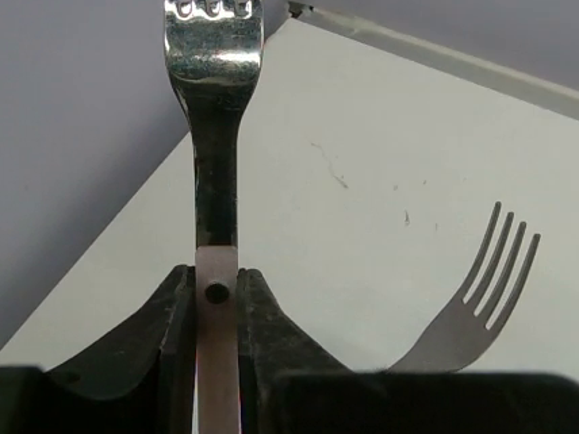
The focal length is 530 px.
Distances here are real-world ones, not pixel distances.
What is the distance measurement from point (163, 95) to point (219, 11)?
0.916 ft

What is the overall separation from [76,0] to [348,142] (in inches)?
8.26

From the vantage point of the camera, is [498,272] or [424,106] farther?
[424,106]

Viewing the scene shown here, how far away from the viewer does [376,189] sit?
38.0 centimetres

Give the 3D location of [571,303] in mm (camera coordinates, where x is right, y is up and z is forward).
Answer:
(168, -52, 332)

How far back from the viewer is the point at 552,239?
35.4 cm

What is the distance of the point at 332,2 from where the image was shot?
1.558 feet

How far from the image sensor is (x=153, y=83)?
38.7cm

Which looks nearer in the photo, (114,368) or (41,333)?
(114,368)

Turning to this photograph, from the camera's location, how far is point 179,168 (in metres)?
0.40

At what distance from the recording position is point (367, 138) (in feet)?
1.32

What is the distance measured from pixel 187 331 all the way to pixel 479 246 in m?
0.28

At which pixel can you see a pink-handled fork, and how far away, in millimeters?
(211, 38), 135 millimeters

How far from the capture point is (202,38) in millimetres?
135

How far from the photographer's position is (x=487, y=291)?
33.8 cm

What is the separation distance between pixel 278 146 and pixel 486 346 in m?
0.20

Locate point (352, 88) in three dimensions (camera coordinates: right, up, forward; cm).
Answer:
(4.9, 10.2, 42.9)

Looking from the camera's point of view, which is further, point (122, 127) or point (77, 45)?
point (122, 127)
